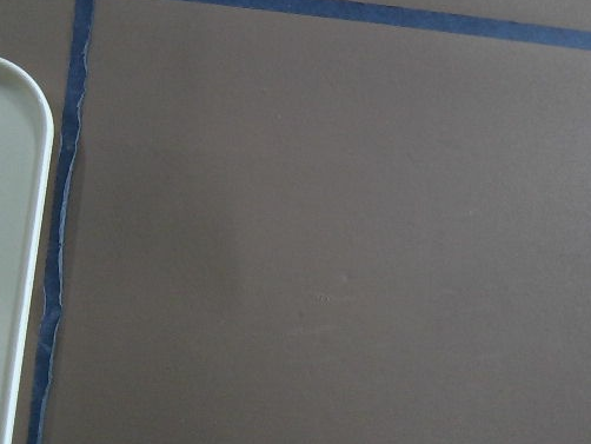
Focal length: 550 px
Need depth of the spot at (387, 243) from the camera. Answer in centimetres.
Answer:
28.0 cm.
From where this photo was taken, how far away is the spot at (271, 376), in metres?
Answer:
0.270 m.
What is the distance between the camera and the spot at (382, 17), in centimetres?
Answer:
28.7 cm.
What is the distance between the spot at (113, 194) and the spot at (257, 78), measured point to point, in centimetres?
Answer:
9.2 cm.
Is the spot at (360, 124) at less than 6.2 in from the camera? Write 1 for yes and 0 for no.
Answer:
0
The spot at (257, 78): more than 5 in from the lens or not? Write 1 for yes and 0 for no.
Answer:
1
